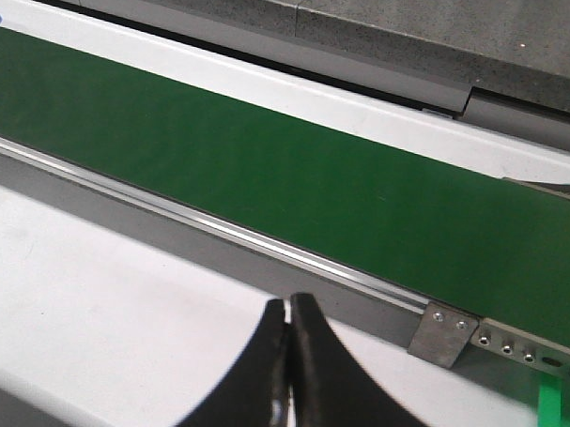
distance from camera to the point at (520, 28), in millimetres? 482 millimetres
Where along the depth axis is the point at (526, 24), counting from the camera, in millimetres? 489 millimetres
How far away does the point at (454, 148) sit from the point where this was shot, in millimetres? 495 millimetres
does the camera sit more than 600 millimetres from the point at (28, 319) No
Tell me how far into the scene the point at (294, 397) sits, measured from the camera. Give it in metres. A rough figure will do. 0.10 metres
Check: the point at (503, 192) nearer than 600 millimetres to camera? Yes
